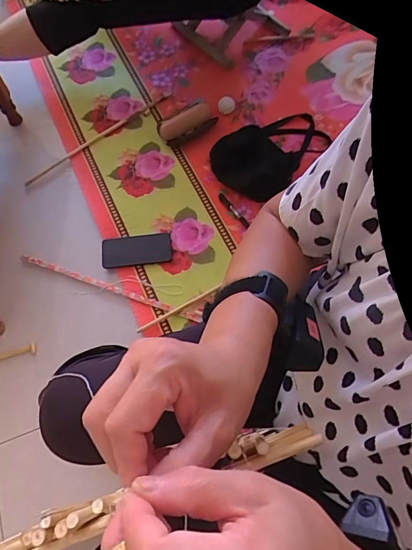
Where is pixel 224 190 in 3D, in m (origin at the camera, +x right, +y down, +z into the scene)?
(0.047, -0.215, 1.013)

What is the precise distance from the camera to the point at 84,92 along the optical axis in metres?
1.15

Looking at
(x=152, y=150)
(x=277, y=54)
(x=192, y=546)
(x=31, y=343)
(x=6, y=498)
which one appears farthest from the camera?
(x=277, y=54)

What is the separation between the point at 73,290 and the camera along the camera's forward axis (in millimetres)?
921

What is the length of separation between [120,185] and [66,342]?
41.2 cm

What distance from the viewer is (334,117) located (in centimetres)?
110.6

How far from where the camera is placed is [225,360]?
0.25 m

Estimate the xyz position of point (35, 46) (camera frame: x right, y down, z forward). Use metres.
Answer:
(-0.454, -0.609, 1.059)

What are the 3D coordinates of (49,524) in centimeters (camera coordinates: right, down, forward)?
(-11.4, 18.2, 29.1)

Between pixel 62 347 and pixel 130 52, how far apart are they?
848 mm

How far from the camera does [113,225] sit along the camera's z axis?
0.97 metres

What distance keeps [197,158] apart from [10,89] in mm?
539

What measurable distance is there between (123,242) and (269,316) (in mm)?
687

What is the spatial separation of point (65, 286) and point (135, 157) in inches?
15.23

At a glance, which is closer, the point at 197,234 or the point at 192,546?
the point at 192,546

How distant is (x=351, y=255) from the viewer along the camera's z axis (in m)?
0.36

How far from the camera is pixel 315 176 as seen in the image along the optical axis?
35.9 cm

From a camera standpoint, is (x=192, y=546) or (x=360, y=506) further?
(x=360, y=506)

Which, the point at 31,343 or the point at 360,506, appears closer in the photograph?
the point at 360,506

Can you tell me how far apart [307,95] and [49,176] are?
76.2 centimetres

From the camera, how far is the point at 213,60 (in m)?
1.23

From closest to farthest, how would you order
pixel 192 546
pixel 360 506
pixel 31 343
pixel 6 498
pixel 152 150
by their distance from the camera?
pixel 192 546 → pixel 360 506 → pixel 6 498 → pixel 31 343 → pixel 152 150

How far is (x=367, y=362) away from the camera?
336 mm
